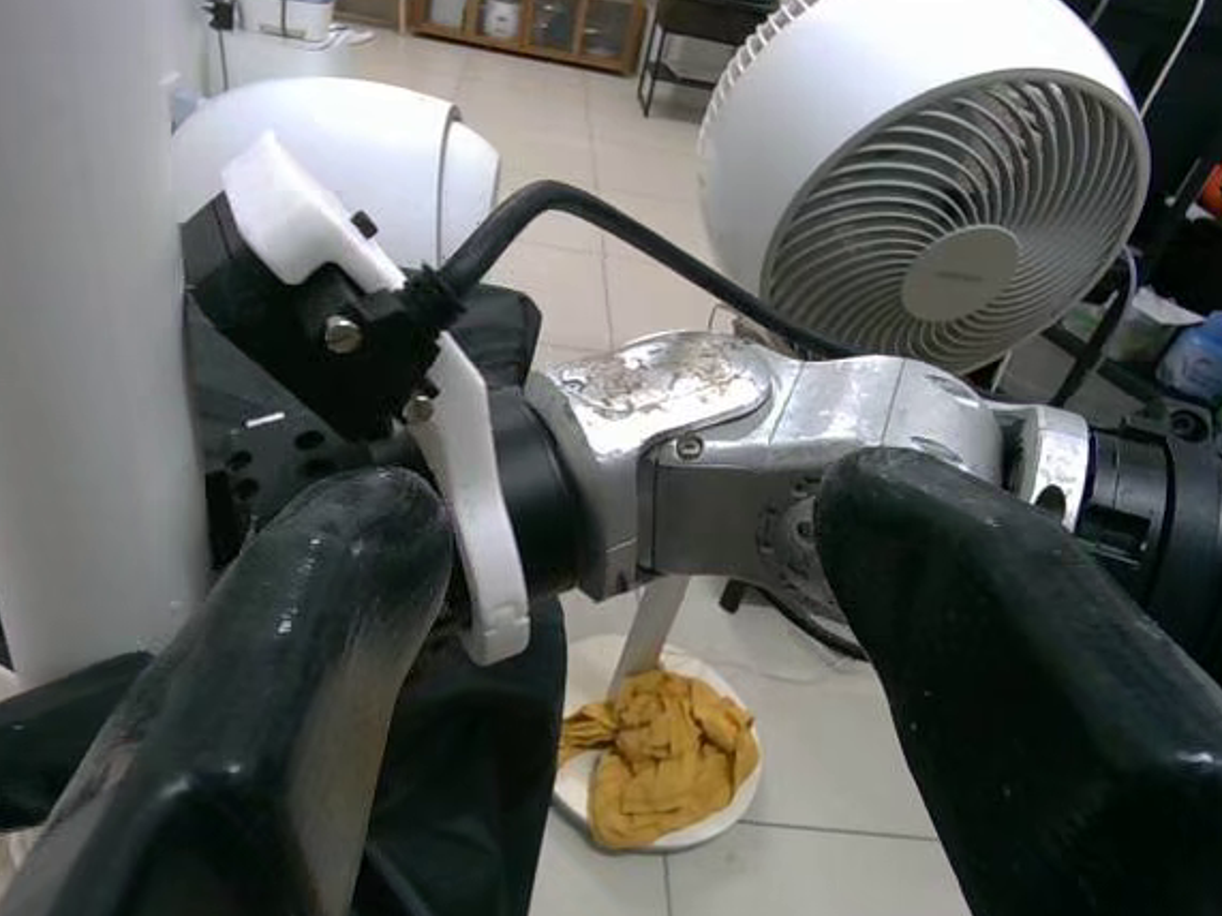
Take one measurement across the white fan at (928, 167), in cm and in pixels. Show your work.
Actual span: about 26.3 cm
Edge pixels: (762, 25), (1080, 298)
Span in the image = sqrt((1080 - 762)^2 + (298 - 25)^2) = 419 px
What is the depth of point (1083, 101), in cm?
44.6
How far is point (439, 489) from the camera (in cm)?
16.9
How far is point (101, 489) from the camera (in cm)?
15.1
